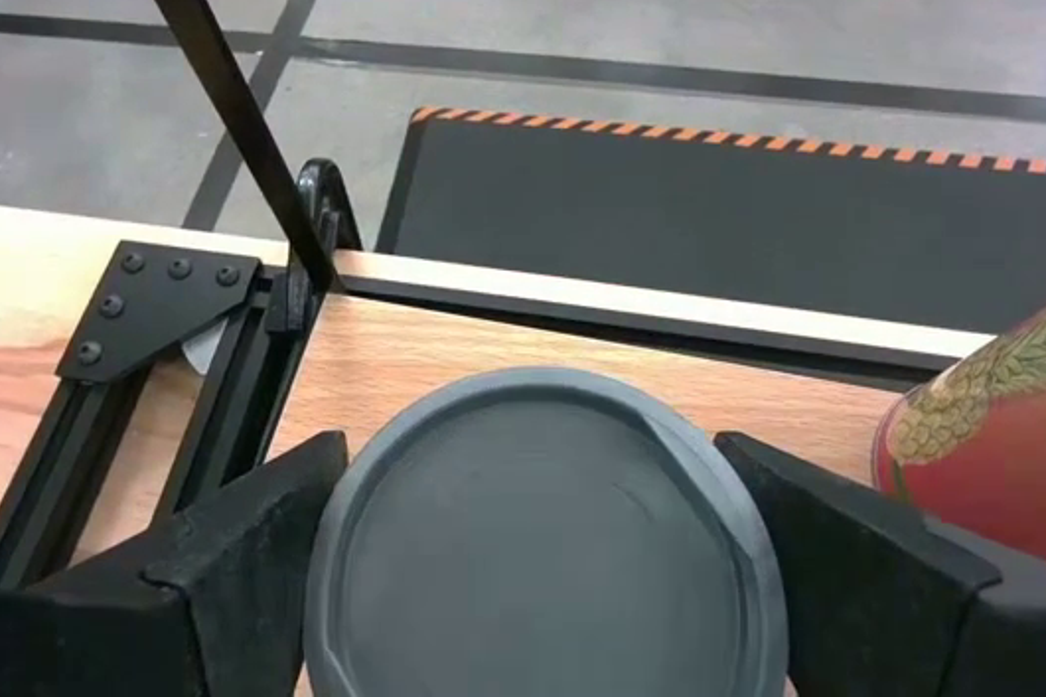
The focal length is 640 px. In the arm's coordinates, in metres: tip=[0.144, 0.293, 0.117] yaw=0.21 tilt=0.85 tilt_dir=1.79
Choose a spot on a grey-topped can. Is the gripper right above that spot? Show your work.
Grey-topped can: pixel (549, 530)
Where the gripper would land: (532, 459)
Offset right in the picture ≈ 0.001 m
Offset up in the picture ≈ -0.016 m
Picture right, in the arm's axes = (cos(yaw), sin(yaw)) = (cos(0.21), sin(0.21)) = (0.978, 0.208)
Picture up, in the arm's axes = (-sin(yaw), cos(yaw)) = (-0.208, 0.978)
Move = offset right × picture right + offset up × picture up = 0.001 × (0.978, 0.208) + (-0.016) × (-0.208, 0.978) = (0.004, -0.015) m
Goal = tip + move = (0.144, 0.293) + (0.004, -0.015) = (0.148, 0.278) m
Distance to move = √(0.004² + (-0.015)²) = 0.016 m
Lined up (within 0.02 m)? 0.016 < 0.02, so yes
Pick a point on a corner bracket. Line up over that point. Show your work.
Corner bracket: pixel (152, 310)
Where the gripper would land: (532, 459)
Offset right in the picture ≈ -0.135 m
Offset up in the picture ≈ 0.094 m
Picture right, in the arm's axes = (cos(yaw), sin(yaw)) = (cos(0.21), sin(0.21)) = (0.978, 0.208)
Picture up, in the arm's axes = (-sin(yaw), cos(yaw)) = (-0.208, 0.978)
Move = offset right × picture right + offset up × picture up = -0.135 × (0.978, 0.208) + 0.094 × (-0.208, 0.978) = (-0.152, 0.064) m
Goal = tip + move = (0.144, 0.293) + (-0.152, 0.064) = (-0.008, 0.357) m
Distance to move = √((-0.152)² + 0.064²) = 0.165 m
Lined up to begin with (within 0.02 m)? 0.165 ≥ 0.02, so no
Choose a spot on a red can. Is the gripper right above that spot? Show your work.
Red can: pixel (1001, 431)
Where the gripper would land: (532, 459)
Offset right in the picture ≈ 0.103 m
Offset up in the picture ≈ 0.013 m
Picture right, in the arm's axes = (cos(yaw), sin(yaw)) = (cos(0.21), sin(0.21)) = (0.978, 0.208)
Picture up, in the arm's axes = (-sin(yaw), cos(yaw)) = (-0.208, 0.978)
Move = offset right × picture right + offset up × picture up = 0.103 × (0.978, 0.208) + 0.013 × (-0.208, 0.978) = (0.098, 0.034) m
Goal = tip + move = (0.144, 0.293) + (0.098, 0.034) = (0.242, 0.327) m
Distance to move = √(0.098² + 0.034²) = 0.104 m
Lined up (within 0.02 m)? 0.104 ≥ 0.02, so no
